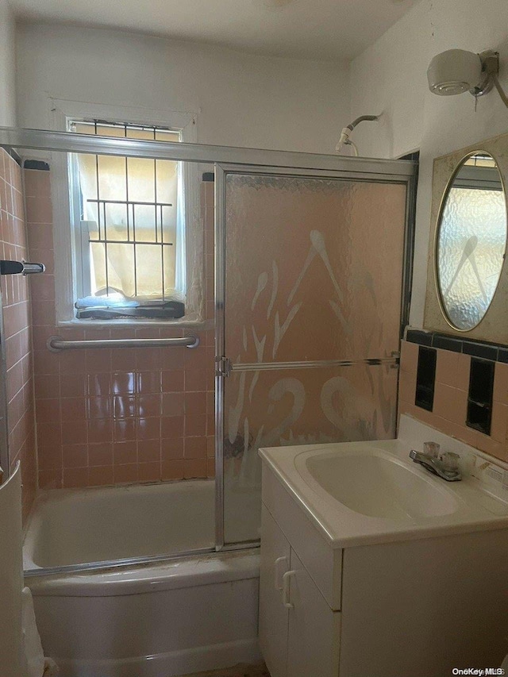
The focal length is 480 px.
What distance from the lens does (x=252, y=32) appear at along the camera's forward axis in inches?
85.4

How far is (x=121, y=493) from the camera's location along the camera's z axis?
2434 mm

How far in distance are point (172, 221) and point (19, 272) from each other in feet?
3.06

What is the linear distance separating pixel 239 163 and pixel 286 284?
0.46m

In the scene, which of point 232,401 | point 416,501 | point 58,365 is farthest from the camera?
point 58,365

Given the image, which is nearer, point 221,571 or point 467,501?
point 467,501

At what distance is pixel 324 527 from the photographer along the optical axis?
1.17 meters

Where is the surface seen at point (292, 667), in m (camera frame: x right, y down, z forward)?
(0.11, 0.97, 1.42)

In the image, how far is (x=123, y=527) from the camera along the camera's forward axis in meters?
2.40

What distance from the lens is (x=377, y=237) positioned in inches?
73.4

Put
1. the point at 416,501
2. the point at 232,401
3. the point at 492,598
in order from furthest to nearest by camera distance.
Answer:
the point at 232,401 → the point at 416,501 → the point at 492,598

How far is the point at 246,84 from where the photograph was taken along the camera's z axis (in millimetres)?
2406

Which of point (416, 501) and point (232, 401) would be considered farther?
point (232, 401)

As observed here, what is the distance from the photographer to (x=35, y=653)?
139 cm

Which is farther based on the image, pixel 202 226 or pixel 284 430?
pixel 202 226

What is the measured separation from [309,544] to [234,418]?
0.62 metres

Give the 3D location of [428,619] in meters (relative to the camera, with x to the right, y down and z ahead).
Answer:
(0.44, 0.71, 1.22)

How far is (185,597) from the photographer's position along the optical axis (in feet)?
5.64

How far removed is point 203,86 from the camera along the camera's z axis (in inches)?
92.7

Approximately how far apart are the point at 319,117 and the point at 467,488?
1960 millimetres

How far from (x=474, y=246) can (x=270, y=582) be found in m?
1.29

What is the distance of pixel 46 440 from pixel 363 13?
2385 millimetres

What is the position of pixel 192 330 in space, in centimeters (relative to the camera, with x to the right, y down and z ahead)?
(-32, -4, 250)
